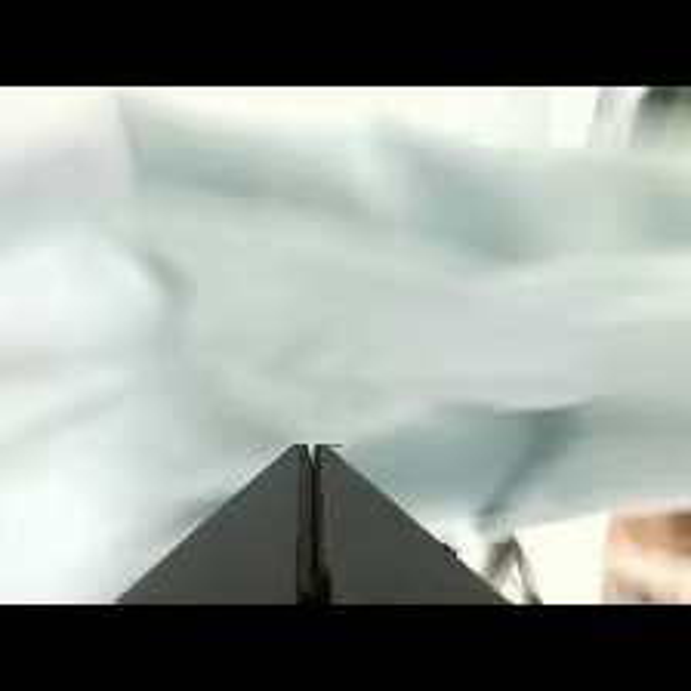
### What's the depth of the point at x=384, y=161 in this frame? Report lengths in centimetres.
Along the camera's viewing axis, the point at x=384, y=161 is 35.1 centimeters out.

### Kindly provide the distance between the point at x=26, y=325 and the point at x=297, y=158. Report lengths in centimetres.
The distance of the point at x=26, y=325 from the point at x=297, y=158 is about 13.4 centimeters.

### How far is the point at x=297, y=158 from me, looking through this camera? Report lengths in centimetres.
The image puts the point at x=297, y=158 at a depth of 30.0 centimeters.

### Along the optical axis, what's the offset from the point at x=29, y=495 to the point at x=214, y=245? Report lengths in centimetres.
The depth gap between the point at x=29, y=495 and the farther point at x=214, y=245 is 4.3 centimeters.

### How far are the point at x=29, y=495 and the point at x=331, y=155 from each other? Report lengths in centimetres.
The real-world distance between the point at x=29, y=495 and the point at x=331, y=155 is approximately 18.3 centimeters.

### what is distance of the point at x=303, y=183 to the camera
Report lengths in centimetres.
The camera sees the point at x=303, y=183 at a depth of 30.6 centimeters.

